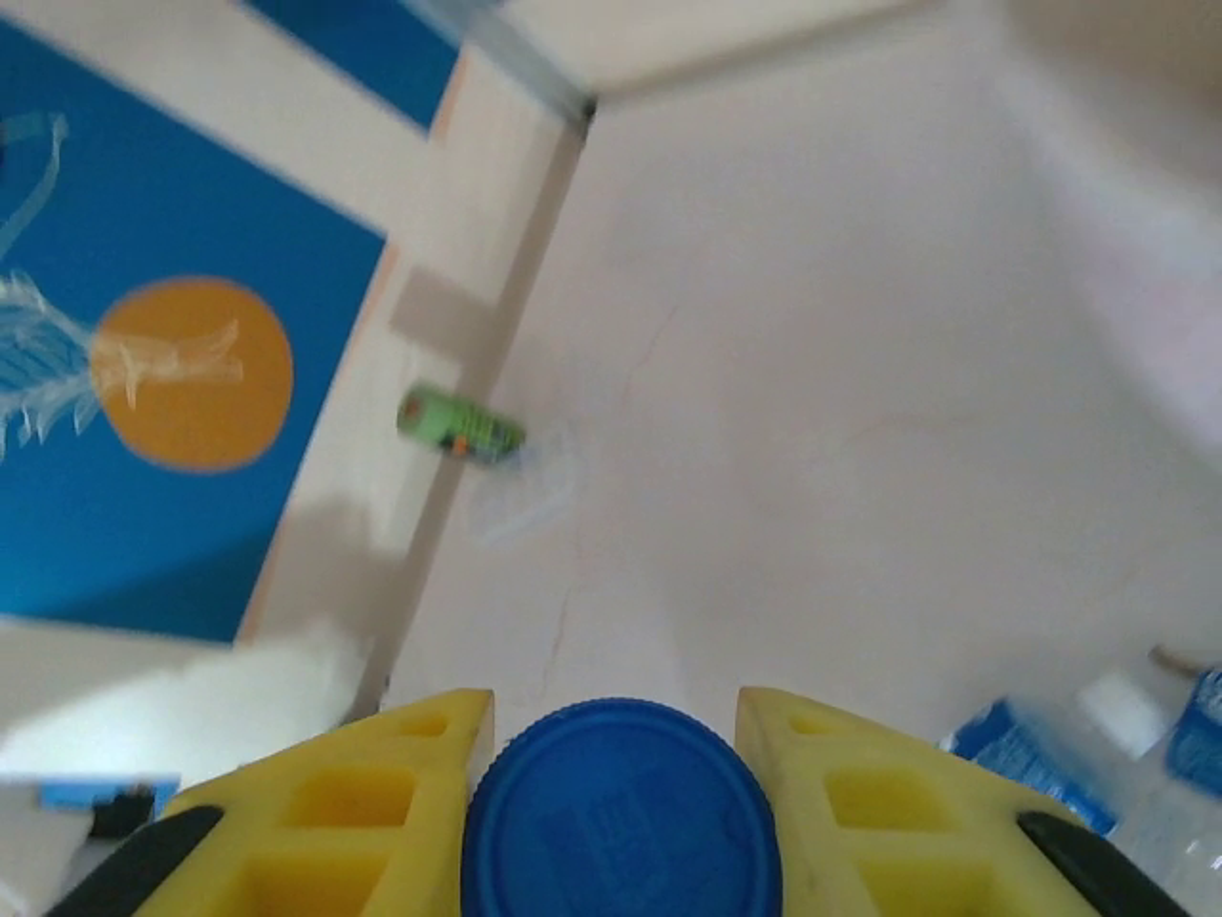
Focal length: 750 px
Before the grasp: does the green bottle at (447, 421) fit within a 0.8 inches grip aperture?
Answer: no
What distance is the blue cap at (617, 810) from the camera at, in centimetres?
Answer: 6.9 centimetres, roughly.
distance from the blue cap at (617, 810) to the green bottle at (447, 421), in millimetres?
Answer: ~583 millimetres
